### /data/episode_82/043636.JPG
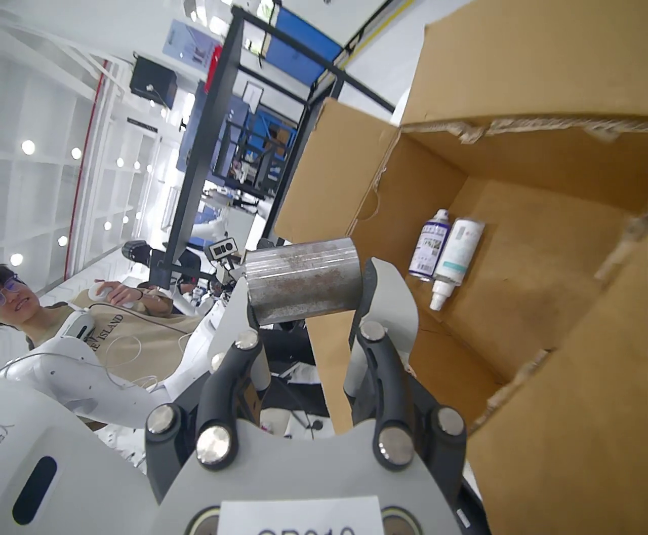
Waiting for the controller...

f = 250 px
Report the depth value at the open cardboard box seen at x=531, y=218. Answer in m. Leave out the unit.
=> 0.29
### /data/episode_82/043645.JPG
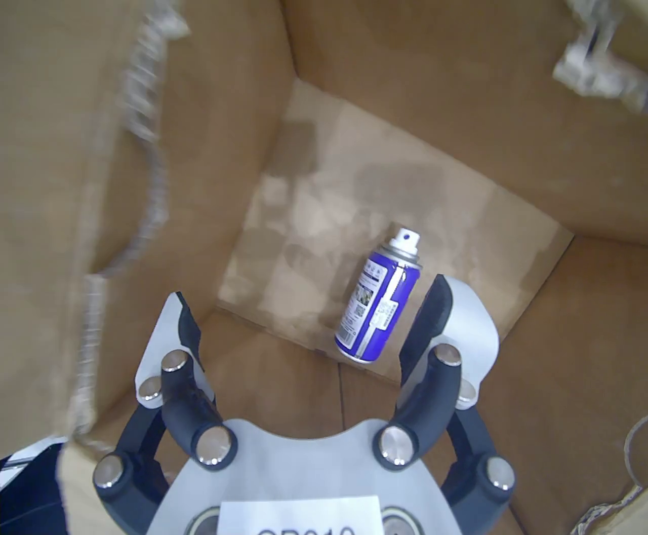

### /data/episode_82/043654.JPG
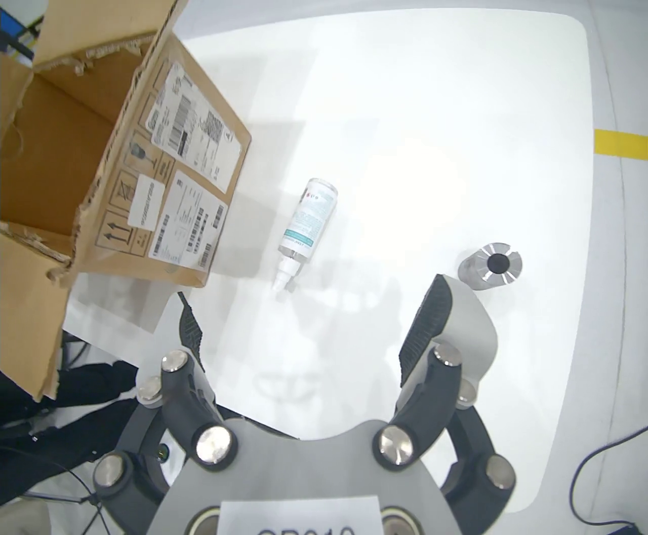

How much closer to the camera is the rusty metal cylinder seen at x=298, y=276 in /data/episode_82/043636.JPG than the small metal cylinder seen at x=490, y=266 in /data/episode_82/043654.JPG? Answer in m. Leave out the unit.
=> 0.10
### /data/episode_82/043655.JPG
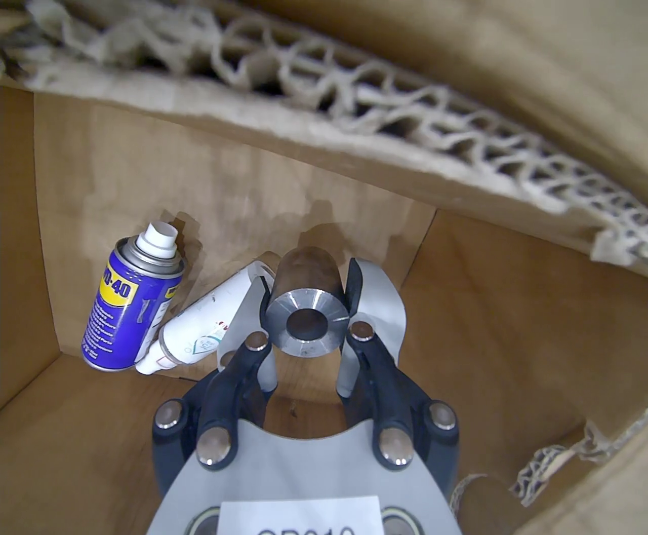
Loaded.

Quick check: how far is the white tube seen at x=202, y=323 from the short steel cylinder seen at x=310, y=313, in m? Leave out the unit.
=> 0.10
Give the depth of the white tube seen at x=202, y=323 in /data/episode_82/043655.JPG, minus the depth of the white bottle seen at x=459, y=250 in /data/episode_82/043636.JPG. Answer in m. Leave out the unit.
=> -0.18
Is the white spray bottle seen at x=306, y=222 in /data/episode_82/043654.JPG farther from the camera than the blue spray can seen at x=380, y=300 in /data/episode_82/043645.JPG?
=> yes
